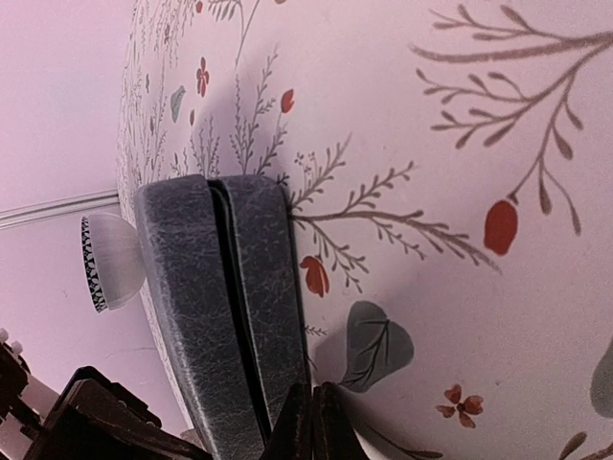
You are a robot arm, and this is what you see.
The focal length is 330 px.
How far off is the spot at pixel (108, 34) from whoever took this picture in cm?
29.2 centimeters.
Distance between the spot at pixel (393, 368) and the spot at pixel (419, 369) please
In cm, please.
0.8 centimeters.
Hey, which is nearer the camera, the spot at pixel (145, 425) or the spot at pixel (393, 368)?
The spot at pixel (393, 368).
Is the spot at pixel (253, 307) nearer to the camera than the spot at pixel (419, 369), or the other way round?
The spot at pixel (419, 369).
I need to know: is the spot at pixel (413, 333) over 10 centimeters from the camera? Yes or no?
No.
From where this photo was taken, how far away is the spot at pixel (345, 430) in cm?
6.5 centimeters.
